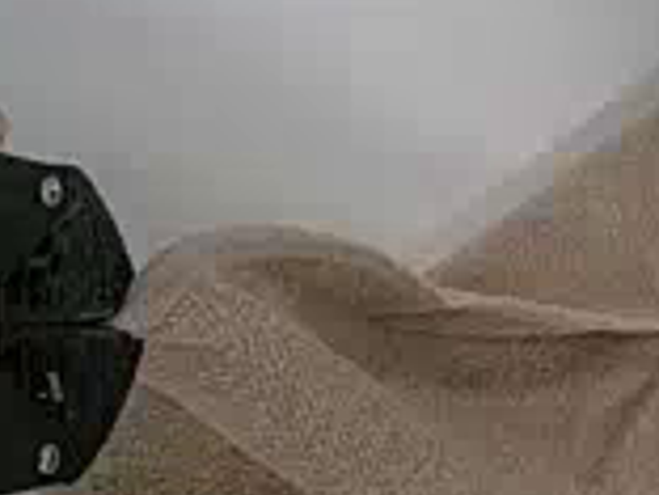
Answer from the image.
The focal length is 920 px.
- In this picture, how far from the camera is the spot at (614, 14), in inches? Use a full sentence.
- The estimated depth of the spot at (614, 14) from the camera is 14.2 in.
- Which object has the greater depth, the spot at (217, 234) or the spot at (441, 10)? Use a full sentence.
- Of the spot at (217, 234) and the spot at (441, 10), the more distant from the viewpoint is the spot at (441, 10).
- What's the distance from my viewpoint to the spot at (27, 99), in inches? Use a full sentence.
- Measured from the camera, the spot at (27, 99) is 10.5 in away.
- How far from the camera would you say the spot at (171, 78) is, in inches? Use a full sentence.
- In camera coordinates, the spot at (171, 78) has a depth of 11.2 in.
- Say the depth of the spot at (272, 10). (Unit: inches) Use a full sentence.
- The z-distance from the camera to the spot at (272, 10) is 11.7 in.
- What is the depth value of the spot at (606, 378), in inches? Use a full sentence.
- From the viewpoint of this photo, the spot at (606, 378) is 13.2 in away.
